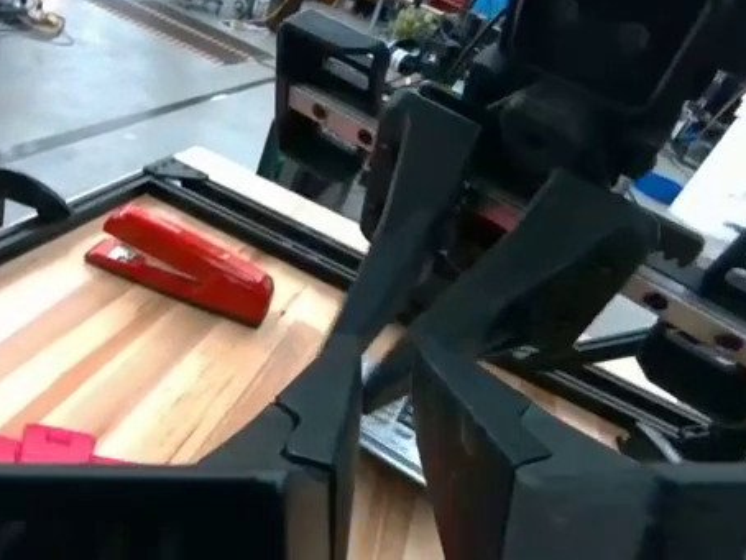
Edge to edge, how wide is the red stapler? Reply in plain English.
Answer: The red stapler has a width of 6.6cm.
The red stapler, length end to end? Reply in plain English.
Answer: The estimate for the length of the red stapler is 17.1cm.
